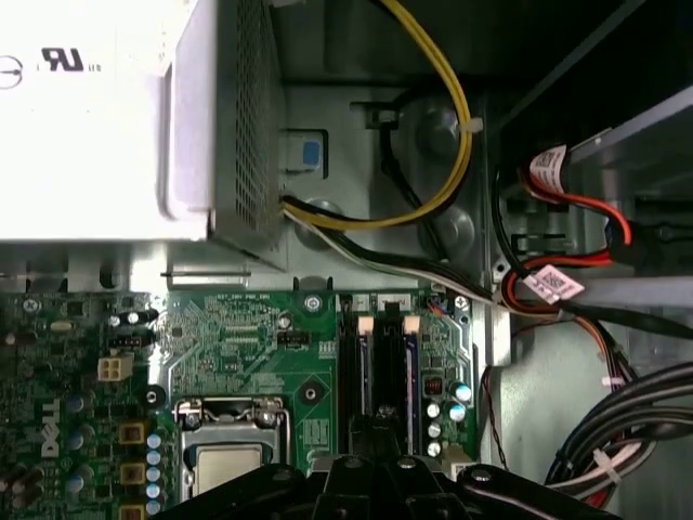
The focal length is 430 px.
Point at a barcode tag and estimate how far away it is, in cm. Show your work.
Position in the image: (545, 167)
Endpoints: (546, 186), (549, 149)
Size in the image = sqrt((549 - 546)**2 + (186 - 149)**2) = 37 px
True size ~ 1.4 cm
Distance = focal length * true size / size in the image = 430 * 1.4 / 37 = 16.3 cm
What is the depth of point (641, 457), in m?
0.15
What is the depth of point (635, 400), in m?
0.16
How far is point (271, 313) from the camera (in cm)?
20.8
